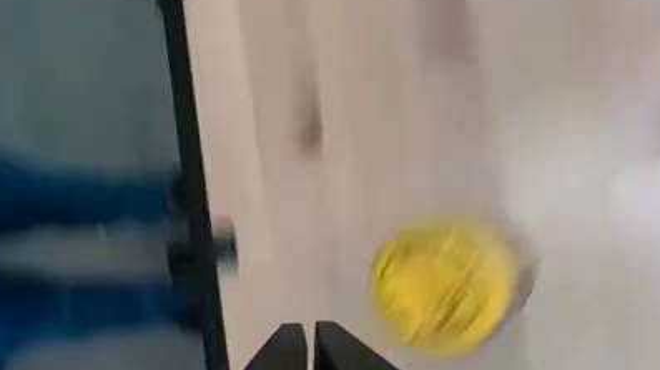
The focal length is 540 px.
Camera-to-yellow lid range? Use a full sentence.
Along the camera's viewing axis, the yellow lid is 19.0 cm out.
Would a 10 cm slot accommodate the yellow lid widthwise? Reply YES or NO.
YES
